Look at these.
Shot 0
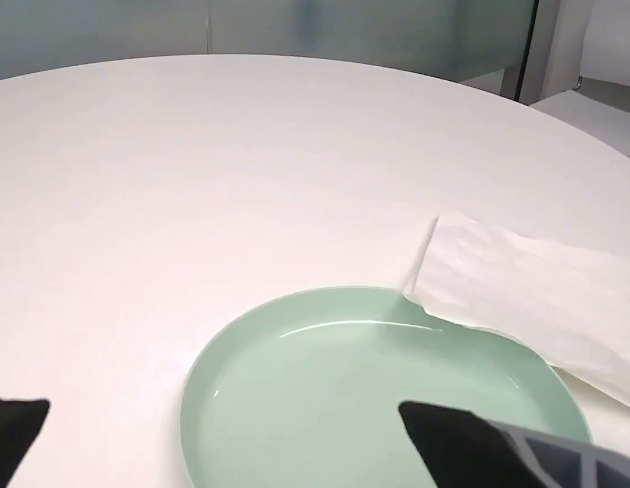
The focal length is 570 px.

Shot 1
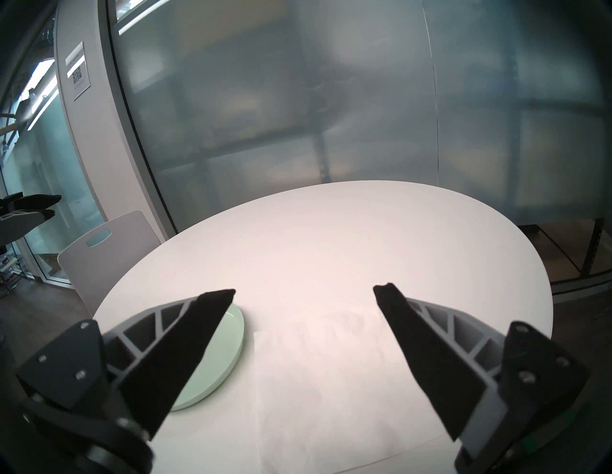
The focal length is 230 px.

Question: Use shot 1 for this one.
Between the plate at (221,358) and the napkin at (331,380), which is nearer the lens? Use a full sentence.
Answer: Between the napkin at (331,380) and the plate at (221,358), the one that comes first in depth is the napkin.

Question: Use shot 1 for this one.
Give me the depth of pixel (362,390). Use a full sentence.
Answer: From the lens, pixel (362,390) is about 226 millimetres away.

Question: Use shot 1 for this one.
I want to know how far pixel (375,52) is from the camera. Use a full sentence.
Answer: The camera sees pixel (375,52) at a depth of 717 millimetres.

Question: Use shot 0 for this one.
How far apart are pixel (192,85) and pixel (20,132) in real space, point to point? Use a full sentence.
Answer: In the real scene, pixel (192,85) and pixel (20,132) are separated by 241 millimetres, point to point.

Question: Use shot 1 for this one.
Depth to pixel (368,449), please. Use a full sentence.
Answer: From where the picture was taken, pixel (368,449) is about 172 millimetres away.

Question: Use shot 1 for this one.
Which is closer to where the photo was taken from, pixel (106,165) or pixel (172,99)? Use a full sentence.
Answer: Of pixel (106,165) and pixel (172,99), nearest the camera position is pixel (172,99).

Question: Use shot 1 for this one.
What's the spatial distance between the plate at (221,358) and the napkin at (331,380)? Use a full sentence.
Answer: A straight line from the plate at (221,358) to the napkin at (331,380) would be 144 millimetres long.

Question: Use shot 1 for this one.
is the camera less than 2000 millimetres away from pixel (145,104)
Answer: yes

